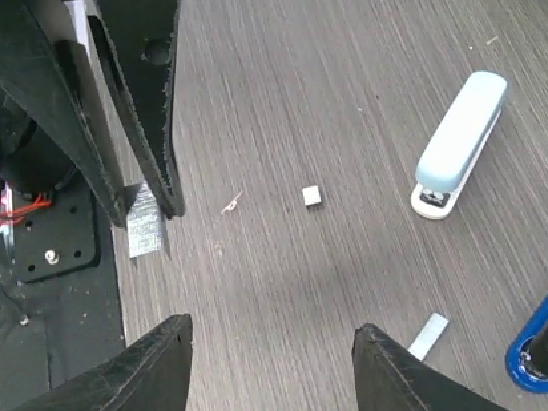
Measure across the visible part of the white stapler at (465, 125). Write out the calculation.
Real size: about 10.8 cm
Edge pixels: (420, 214), (493, 72)
Size in the image = sqrt((493 - 420)^2 + (214 - 72)^2) = 160 px
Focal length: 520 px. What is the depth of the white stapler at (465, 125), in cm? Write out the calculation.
Depth = focal length * real size / size in the image = 520 * 10.8 / 160 = 35.1 cm
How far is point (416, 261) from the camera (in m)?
0.363
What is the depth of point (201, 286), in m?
0.386
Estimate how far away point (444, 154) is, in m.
0.327
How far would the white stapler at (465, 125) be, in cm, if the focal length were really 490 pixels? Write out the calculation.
Depth = focal length * real size / size in the image = 490 * 10.8 / 160 = 33.1 cm
